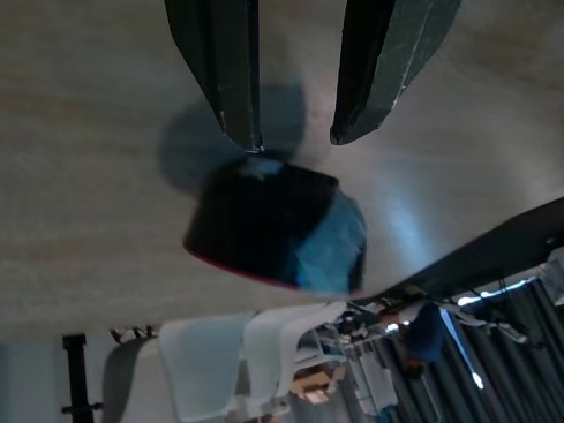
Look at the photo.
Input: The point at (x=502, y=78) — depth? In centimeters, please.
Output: 31.8 cm.
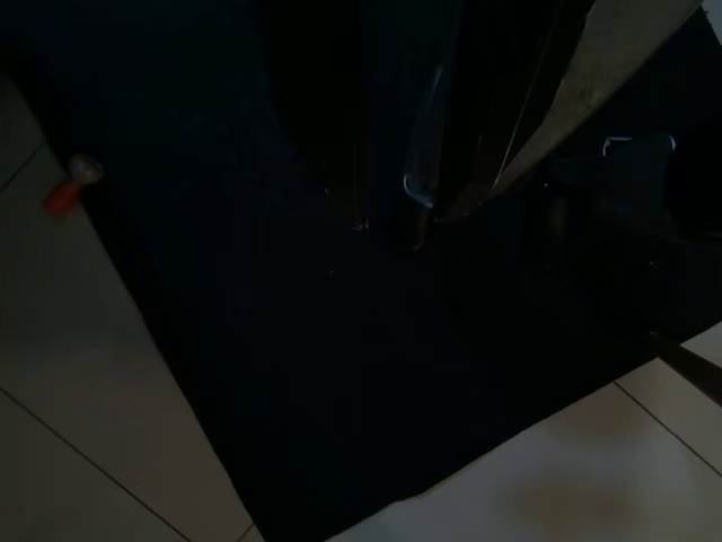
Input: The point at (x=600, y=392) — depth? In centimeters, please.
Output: 64.0 cm.
